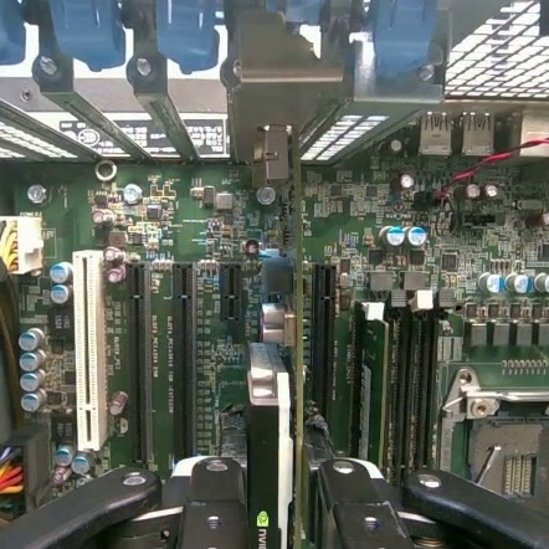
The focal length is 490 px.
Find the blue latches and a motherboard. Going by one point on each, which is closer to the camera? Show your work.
Blue latches: pixel (85, 18), depth ≈ 8.9 cm
Motherboard: pixel (196, 221), depth ≈ 21.6 cm
Compare the depths: 8.9 < 21.6
Closer to the camera: blue latches
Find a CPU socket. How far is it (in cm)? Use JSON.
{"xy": [521, 450], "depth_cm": 22.7}
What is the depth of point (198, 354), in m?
0.221
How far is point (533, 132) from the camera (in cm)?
18.8
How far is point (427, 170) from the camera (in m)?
0.215
